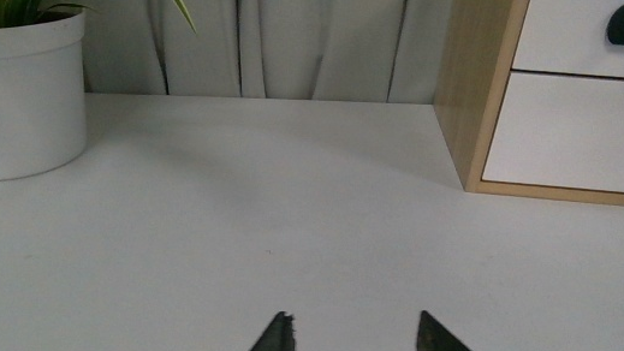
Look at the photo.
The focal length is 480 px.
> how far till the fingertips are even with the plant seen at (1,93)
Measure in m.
About 0.320 meters.
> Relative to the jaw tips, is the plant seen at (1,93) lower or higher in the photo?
Higher.
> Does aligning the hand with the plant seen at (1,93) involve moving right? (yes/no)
No.
